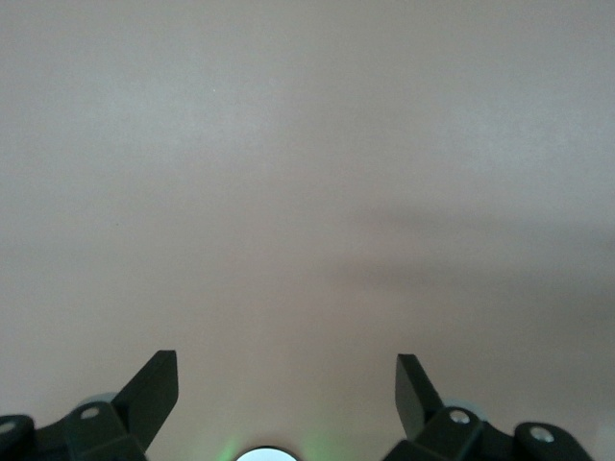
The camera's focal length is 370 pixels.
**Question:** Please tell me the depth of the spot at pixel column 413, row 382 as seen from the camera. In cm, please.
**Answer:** Somewhere near 12.6 centimetres.

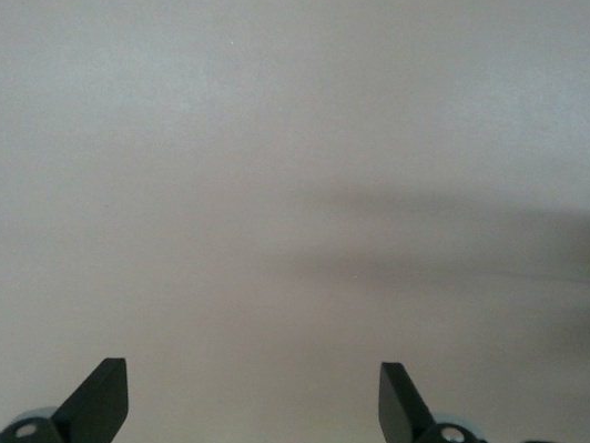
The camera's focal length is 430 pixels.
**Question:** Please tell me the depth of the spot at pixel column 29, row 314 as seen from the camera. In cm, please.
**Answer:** Somewhere near 60.5 centimetres.

